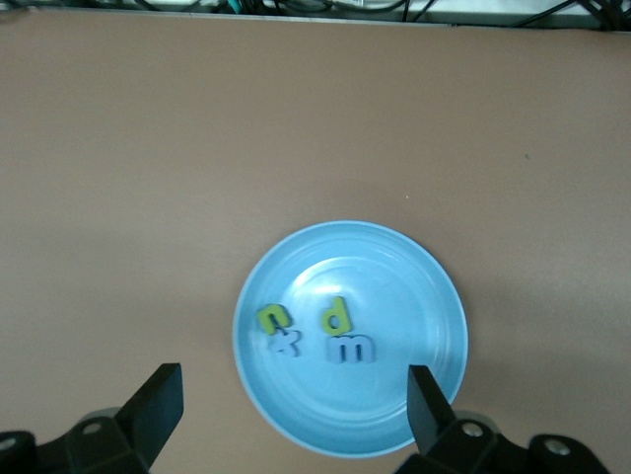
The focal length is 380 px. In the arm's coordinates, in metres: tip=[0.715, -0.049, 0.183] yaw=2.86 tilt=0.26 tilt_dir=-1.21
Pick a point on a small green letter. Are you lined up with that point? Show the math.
Small green letter: pixel (336, 328)
Spot straight below the gripper: (339, 334)
Error right in the picture ≈ -0.003 m
Error up in the picture ≈ 0.005 m
Picture right, in the arm's axes = (cos(yaw), sin(yaw)) = (cos(2.86), sin(2.86)) = (-0.961, 0.278)
Picture up, in the arm's axes = (-sin(yaw), cos(yaw)) = (-0.278, -0.961)
Move = error right × picture right + error up × picture up = -0.003 × (-0.961, 0.278) + 0.005 × (-0.278, -0.961) = (0.001, -0.006) m
Target = tip + move = (0.715, -0.049) + (0.001, -0.006) = (0.716, -0.055) m
Distance to move = √(0.001² + (-0.006)²) = 0.006 m
Lined up (within 0.02 m)? 0.006 < 0.02, so yes
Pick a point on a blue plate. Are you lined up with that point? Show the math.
Blue plate: pixel (327, 382)
Spot straight below the gripper: (339, 334)
Error right in the picture ≈ -0.012 m
Error up in the picture ≈ -0.043 m
Picture right, in the arm's axes = (cos(yaw), sin(yaw)) = (cos(2.86), sin(2.86)) = (-0.961, 0.278)
Picture up, in the arm's axes = (-sin(yaw), cos(yaw)) = (-0.278, -0.961)
Move = error right × picture right + error up × picture up = -0.012 × (-0.961, 0.278) + (-0.043) × (-0.278, -0.961) = (0.023, 0.038) m
Target = tip + move = (0.715, -0.049) + (0.023, 0.038) = (0.738, -0.011) m
Distance to move = √(0.023² + 0.038²) = 0.044 m
Lined up (within 0.02 m)? 0.044 ≥ 0.02, so no
